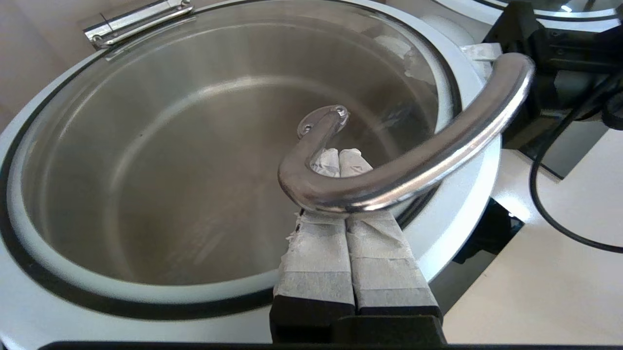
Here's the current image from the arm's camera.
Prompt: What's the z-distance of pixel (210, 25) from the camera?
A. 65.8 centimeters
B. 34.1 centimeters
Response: B. 34.1 centimeters

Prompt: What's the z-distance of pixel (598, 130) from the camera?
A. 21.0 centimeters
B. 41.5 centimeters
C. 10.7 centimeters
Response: B. 41.5 centimeters

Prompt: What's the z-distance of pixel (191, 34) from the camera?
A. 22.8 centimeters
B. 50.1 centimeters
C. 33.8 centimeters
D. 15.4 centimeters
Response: C. 33.8 centimeters

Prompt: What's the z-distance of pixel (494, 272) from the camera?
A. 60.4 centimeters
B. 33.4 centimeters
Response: B. 33.4 centimeters

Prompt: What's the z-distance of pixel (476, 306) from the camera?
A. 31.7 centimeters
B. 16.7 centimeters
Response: A. 31.7 centimeters

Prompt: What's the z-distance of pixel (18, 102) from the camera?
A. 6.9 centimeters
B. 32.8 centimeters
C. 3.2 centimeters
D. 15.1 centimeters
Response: B. 32.8 centimeters

